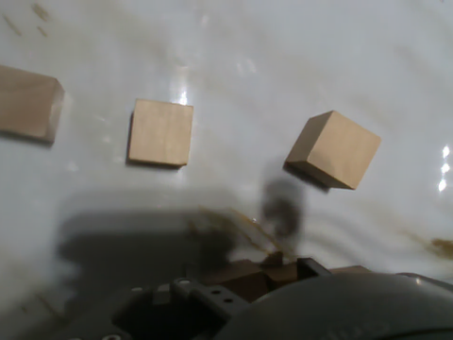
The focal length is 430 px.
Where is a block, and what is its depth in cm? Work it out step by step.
Position in the image: (333, 151)
Edges: (301, 132), (366, 167)
Size in the image = sqrt((366 - 301)^2 + (167 - 132)^2) = 74 px
Real size ≈ 4.0 cm
Depth = focal length * real size / size in the image = 430 * 4.0 / 74 = 23.2 cm
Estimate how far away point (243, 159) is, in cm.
24.3
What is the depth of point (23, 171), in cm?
23.1
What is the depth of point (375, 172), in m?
0.251
